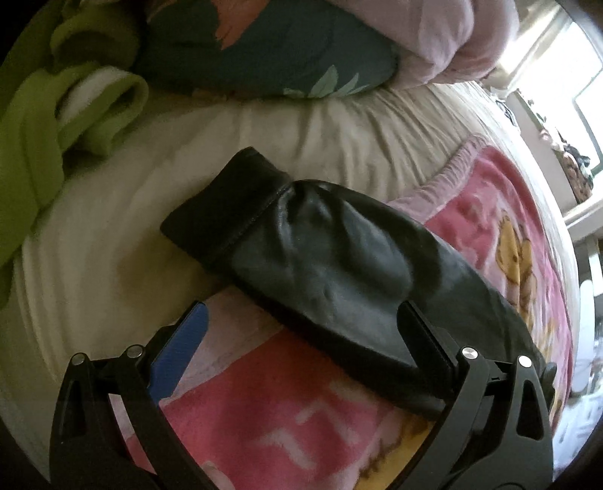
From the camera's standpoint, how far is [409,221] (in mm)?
189

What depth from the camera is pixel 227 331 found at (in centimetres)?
13.1

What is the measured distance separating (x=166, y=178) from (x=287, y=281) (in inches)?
5.05

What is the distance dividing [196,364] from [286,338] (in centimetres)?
6.1

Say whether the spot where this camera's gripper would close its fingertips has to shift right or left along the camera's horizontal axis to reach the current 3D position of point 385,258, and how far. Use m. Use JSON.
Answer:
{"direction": "right", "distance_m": 0.063}

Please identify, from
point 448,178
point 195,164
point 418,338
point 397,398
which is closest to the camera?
point 418,338

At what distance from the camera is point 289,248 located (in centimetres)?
14.3

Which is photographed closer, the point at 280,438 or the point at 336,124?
the point at 280,438

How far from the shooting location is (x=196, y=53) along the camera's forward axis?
15.8 centimetres

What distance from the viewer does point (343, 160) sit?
23.5 centimetres

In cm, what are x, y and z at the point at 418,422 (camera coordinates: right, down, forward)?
(10.2, 15.8, 13.5)

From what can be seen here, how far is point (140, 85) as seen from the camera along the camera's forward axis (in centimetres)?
13.7

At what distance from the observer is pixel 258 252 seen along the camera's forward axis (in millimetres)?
136

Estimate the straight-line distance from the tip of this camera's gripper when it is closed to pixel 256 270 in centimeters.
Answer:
3.1

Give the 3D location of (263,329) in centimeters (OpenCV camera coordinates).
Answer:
(-2.4, 5.7, 13.9)

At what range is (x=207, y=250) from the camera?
129 mm

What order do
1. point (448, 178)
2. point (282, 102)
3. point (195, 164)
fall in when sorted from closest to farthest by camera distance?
point (195, 164), point (282, 102), point (448, 178)

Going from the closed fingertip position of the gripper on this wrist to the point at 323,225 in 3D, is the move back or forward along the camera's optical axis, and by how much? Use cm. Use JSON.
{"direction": "forward", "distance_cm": 2.7}

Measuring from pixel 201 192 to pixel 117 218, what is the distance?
7.7 centimetres

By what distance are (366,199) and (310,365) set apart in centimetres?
13.4

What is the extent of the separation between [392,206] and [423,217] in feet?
0.132

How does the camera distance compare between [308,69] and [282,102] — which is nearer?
[308,69]

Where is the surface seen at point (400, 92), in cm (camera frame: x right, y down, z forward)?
(19.4, -29.1, 35.9)

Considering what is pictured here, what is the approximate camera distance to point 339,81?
0.718ft

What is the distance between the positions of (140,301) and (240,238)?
0.273 feet

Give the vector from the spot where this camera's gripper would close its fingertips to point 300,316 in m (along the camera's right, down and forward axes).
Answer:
(0.000, 0.010, 0.001)
